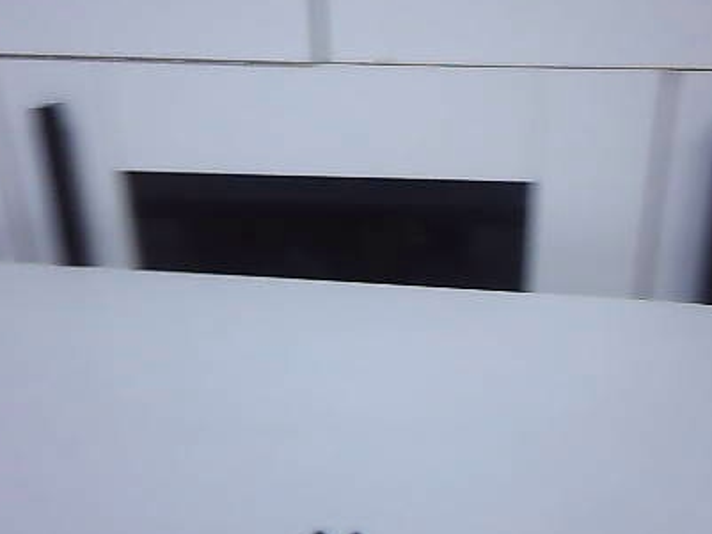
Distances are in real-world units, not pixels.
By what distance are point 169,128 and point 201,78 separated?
0.126 feet

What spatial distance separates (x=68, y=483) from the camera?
0.32m

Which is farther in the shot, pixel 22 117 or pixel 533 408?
pixel 22 117

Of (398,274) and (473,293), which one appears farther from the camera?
(398,274)

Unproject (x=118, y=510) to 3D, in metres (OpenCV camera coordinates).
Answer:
(-0.086, 0.088, 0.307)

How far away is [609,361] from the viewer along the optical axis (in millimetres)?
387

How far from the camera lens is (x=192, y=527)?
297mm

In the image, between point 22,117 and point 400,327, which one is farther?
point 22,117

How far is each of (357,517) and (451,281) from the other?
24.1 centimetres

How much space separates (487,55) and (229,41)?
148mm

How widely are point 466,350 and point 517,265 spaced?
0.12 m

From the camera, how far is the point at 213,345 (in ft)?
1.33

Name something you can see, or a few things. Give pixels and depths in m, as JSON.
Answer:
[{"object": "table", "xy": [361, 428], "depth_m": 0.345}]

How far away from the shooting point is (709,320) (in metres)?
0.42

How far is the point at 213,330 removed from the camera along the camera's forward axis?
1.375 ft

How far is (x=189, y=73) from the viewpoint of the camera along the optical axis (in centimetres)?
47.8

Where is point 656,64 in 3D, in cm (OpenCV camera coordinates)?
(16.8, -11.3, 43.8)

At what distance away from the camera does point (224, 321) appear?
428mm
